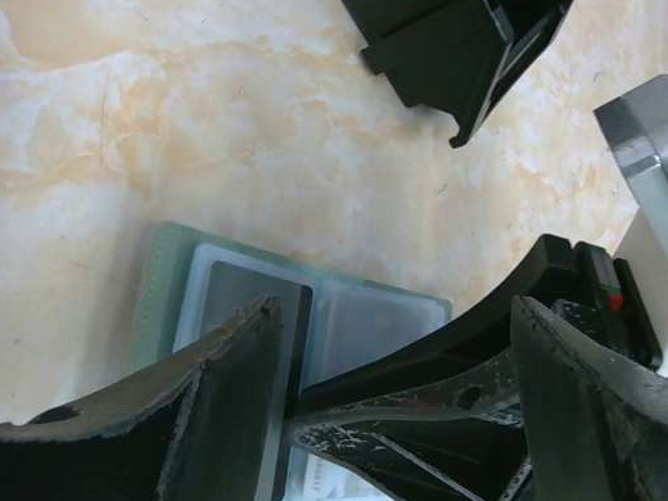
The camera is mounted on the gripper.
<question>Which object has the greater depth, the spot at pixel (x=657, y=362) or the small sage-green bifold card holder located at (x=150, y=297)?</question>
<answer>It's the small sage-green bifold card holder located at (x=150, y=297).</answer>
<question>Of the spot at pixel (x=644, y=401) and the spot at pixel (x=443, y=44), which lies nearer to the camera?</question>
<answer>The spot at pixel (x=644, y=401) is the nearer one.</answer>
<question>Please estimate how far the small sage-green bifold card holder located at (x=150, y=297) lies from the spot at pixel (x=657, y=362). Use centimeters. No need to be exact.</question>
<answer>It's about 16 cm.</answer>
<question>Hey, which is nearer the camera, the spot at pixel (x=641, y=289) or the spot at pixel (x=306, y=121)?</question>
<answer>The spot at pixel (x=641, y=289), I think.</answer>
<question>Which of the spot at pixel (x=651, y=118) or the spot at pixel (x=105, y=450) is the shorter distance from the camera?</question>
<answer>the spot at pixel (x=105, y=450)</answer>
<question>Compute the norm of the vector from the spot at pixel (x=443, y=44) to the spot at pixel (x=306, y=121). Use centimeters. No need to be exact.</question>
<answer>The distance is about 7 cm.</answer>
